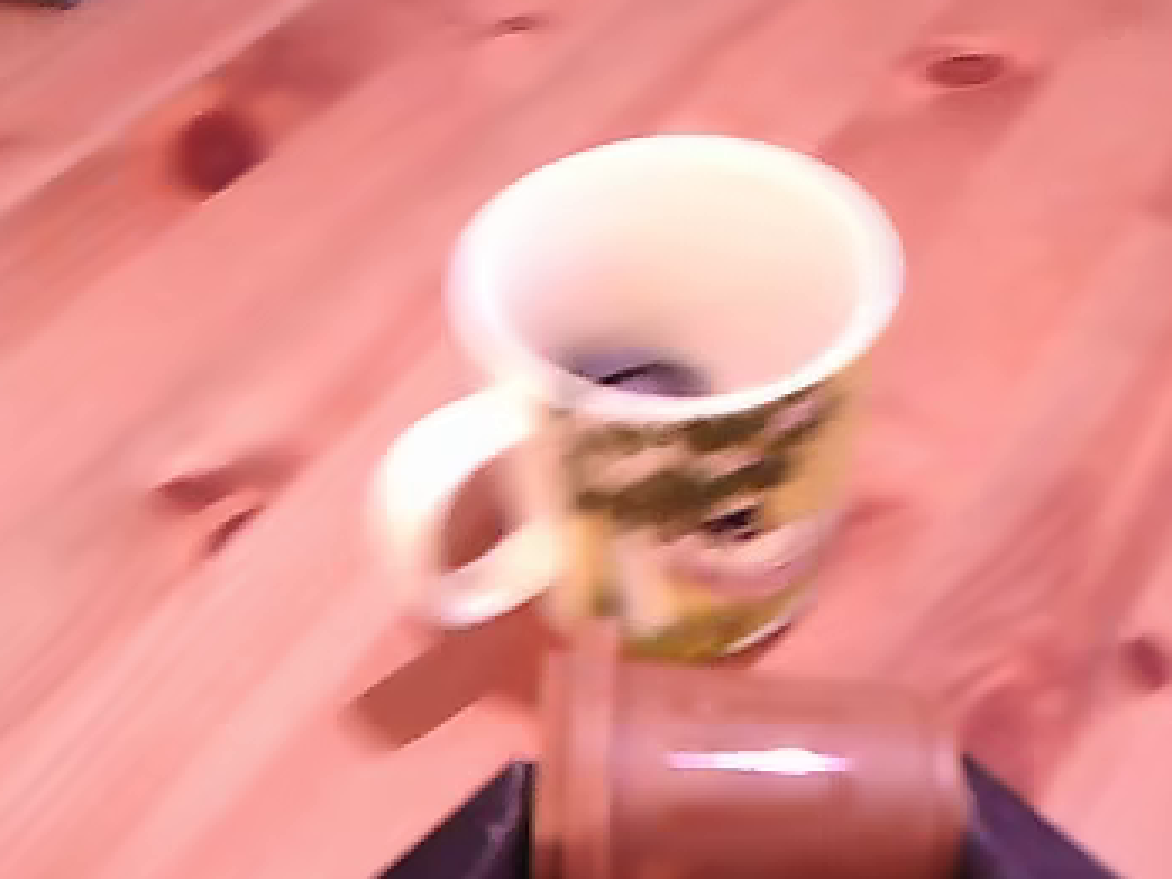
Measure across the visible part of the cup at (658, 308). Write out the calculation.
Actual size ≈ 10.6 cm
Edge pixels: (572, 625), (705, 137)
Size in pixels = √((705 - 572)² + (625 - 137)²) = 506 px
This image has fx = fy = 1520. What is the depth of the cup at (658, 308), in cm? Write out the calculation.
Distance from the camera = focal length × actual size / size in pixels = 1520 × 10.6 / 506 = 31.8 cm
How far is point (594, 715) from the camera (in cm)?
10.8
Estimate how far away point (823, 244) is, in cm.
31.3
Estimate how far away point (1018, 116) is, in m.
0.47
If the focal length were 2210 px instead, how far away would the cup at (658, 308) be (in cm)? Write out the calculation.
Distance from the camera = focal length × actual size / size in pixels = 2210 × 10.6 / 506 = 46.3 cm
